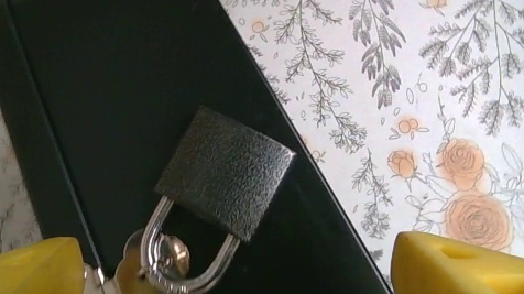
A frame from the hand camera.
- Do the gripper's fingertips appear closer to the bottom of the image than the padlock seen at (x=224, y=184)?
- Yes.
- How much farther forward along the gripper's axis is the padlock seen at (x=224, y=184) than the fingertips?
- Around 3 centimetres to go.
